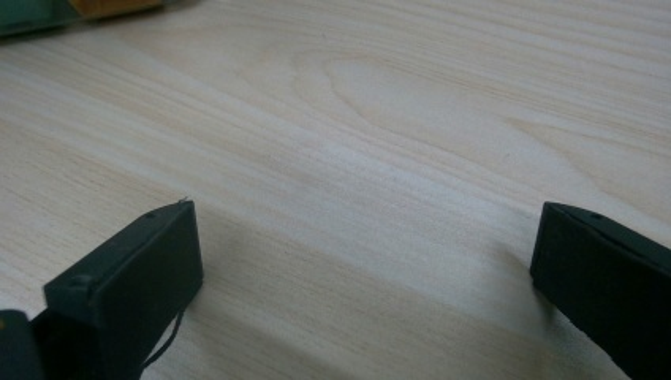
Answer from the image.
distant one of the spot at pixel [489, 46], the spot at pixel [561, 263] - The spot at pixel [489, 46]
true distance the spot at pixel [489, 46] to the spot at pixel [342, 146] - 8 cm
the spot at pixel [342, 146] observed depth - 12 cm
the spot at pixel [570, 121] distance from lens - 12 cm
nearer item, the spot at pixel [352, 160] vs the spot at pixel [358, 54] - The spot at pixel [352, 160]
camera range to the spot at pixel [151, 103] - 13 cm
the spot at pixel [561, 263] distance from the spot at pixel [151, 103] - 14 cm
